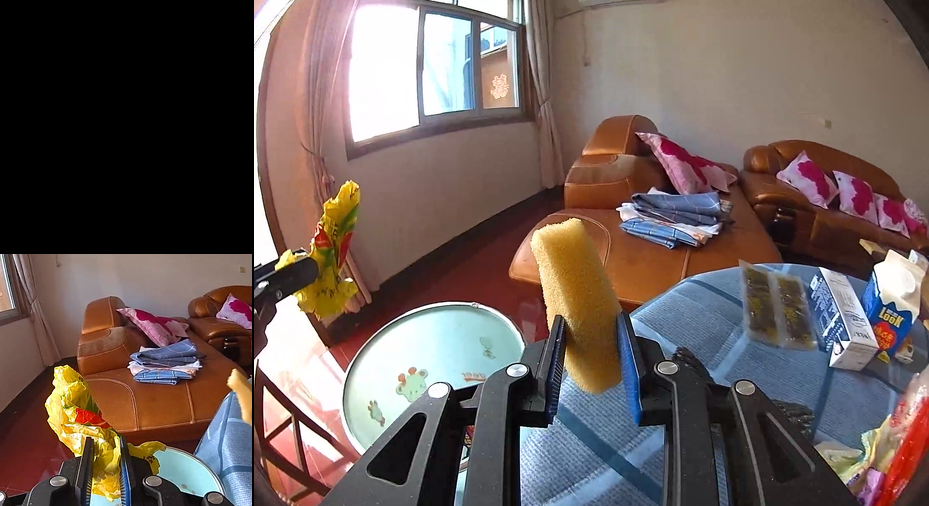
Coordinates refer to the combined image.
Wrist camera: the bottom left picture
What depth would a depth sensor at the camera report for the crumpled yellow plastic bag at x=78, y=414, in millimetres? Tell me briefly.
Roughly 127 mm from the viewpoint.

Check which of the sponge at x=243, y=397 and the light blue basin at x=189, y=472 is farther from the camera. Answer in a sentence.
The more distant is the light blue basin.

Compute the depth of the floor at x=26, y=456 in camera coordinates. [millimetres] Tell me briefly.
Maybe 1113 mm.

